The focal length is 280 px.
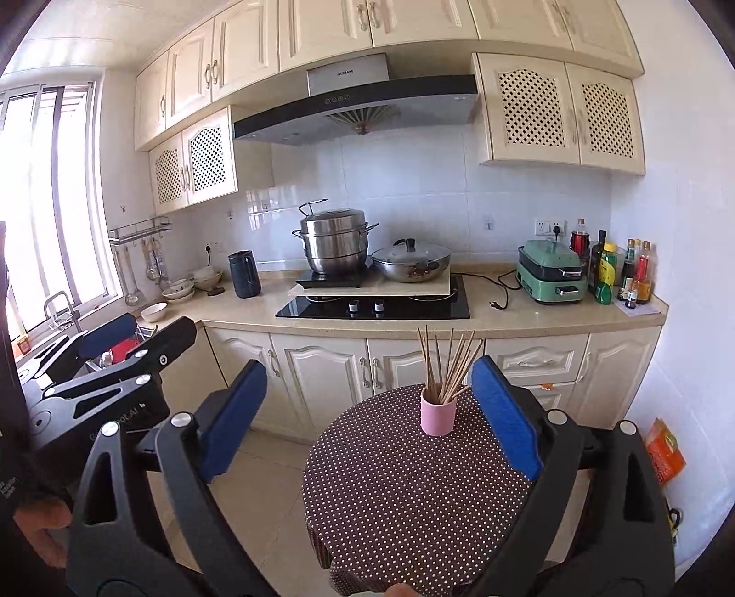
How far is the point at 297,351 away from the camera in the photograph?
1059 millimetres

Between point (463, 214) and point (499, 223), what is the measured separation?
18.3 cm

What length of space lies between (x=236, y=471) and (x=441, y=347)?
1.233 metres

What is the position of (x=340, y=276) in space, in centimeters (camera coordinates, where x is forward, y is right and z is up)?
(113.0, -11.3, 2.8)

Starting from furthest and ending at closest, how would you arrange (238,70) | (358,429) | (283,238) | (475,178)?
(283,238) > (475,178) > (238,70) > (358,429)

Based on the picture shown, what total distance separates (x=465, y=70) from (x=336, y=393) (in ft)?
4.800

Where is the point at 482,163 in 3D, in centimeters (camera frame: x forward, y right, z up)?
(107.7, 48.7, 51.5)

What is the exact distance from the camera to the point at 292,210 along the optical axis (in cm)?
147.8

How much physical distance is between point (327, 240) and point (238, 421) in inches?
40.11

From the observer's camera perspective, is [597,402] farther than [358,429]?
Yes

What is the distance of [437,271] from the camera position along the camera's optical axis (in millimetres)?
1028

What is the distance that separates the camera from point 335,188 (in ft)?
4.516

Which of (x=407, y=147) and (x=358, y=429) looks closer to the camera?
(x=358, y=429)

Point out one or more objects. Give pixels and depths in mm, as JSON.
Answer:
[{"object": "brown white-dotted cloth", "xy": [404, 505], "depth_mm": 413}, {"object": "small pink cylindrical cup", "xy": [438, 416], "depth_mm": 553}]

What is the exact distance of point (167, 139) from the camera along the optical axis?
45.67 inches

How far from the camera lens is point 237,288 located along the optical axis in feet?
4.372

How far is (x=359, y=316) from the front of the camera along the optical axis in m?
1.029

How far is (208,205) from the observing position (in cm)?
160.0
